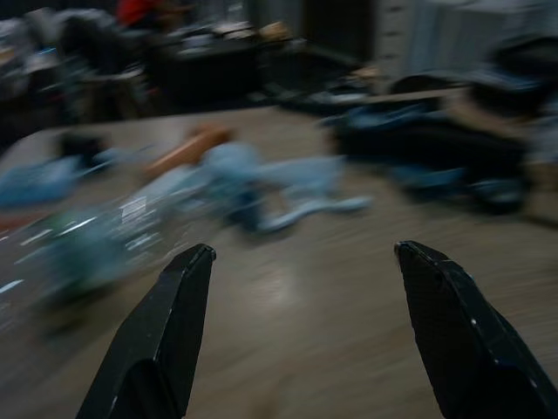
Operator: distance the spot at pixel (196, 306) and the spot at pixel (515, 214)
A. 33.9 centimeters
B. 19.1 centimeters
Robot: A
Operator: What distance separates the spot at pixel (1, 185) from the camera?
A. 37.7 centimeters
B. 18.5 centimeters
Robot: A
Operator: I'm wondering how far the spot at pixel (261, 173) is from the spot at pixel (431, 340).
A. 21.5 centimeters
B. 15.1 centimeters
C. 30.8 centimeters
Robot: C
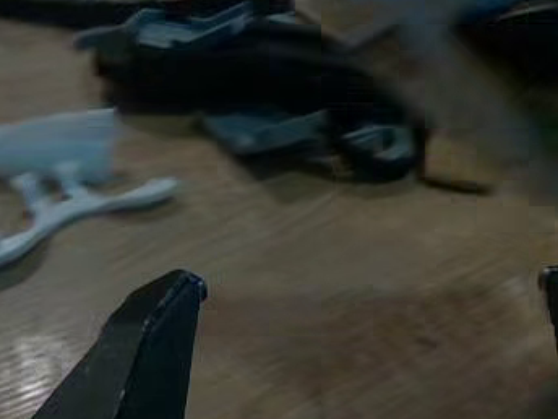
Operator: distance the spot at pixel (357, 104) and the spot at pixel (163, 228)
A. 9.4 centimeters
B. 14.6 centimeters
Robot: B
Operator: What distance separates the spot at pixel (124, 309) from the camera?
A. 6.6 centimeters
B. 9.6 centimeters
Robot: B
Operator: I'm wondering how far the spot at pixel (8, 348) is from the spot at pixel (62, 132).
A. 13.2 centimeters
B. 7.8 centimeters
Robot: A
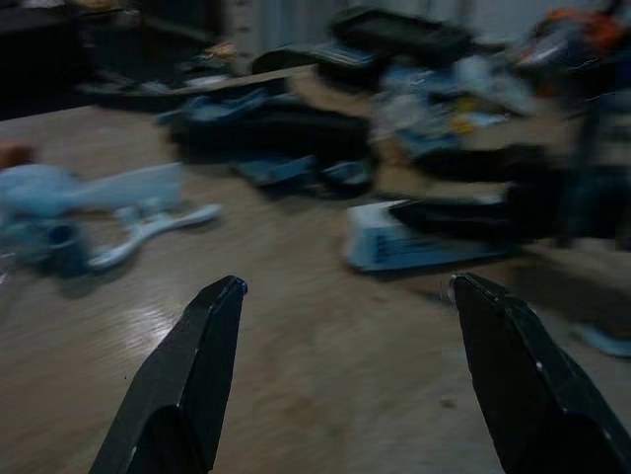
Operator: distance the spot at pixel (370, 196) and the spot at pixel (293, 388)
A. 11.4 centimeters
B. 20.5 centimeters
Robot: B
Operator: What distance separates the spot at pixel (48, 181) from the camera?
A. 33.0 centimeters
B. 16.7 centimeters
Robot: A
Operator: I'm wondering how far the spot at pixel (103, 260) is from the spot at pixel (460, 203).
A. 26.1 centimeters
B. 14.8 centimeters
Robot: A
